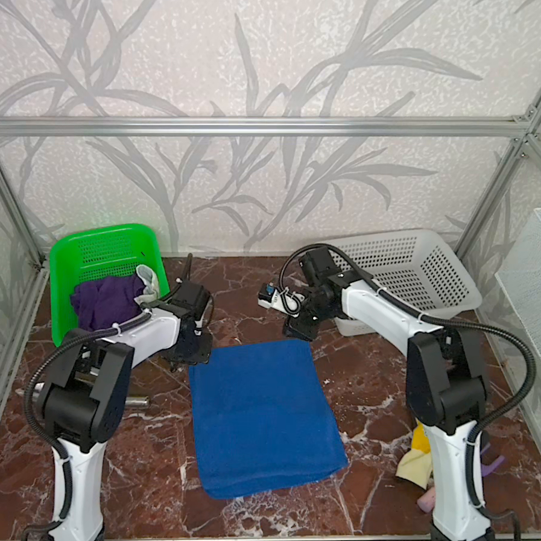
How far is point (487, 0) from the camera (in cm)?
80.9
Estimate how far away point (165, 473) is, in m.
0.865
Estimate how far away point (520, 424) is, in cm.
93.5
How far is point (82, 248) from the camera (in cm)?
117.8
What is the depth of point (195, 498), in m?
0.835
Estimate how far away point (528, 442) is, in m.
0.913
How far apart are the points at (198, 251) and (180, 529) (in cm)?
73.2
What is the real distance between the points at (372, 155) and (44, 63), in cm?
74.1
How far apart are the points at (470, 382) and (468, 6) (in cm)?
69.6
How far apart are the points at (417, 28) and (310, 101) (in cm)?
23.2
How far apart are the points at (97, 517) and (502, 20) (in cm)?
111.6
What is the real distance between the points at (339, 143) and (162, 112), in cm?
40.9
